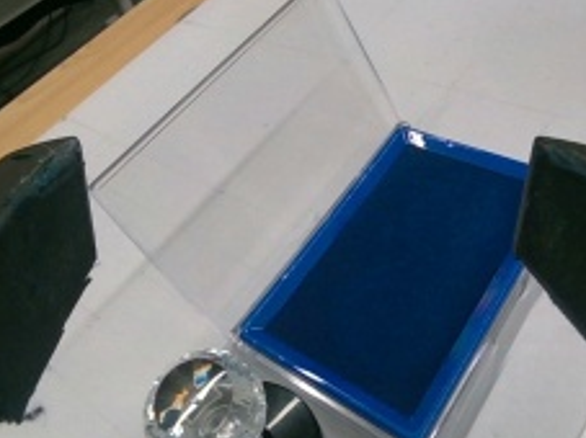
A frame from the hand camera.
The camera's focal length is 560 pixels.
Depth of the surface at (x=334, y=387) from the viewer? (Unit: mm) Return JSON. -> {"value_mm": 204}
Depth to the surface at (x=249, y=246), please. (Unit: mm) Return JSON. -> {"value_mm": 234}
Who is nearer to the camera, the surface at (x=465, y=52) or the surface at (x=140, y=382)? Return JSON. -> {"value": "surface at (x=140, y=382)"}
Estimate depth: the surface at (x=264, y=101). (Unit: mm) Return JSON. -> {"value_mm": 230}
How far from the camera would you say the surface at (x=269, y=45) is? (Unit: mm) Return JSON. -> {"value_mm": 227}
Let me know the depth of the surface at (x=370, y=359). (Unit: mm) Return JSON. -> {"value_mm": 208}
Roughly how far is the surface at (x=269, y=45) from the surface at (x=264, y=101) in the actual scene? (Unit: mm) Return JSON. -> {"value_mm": 23}
